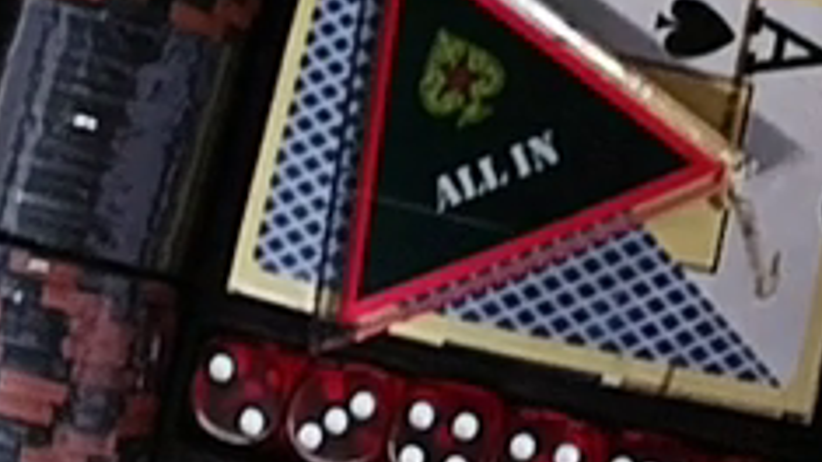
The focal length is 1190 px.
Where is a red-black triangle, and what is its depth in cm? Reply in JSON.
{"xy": [512, 145], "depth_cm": 17.3}
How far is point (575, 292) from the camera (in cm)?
17.3
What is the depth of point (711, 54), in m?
0.177
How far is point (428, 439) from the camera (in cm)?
17.5
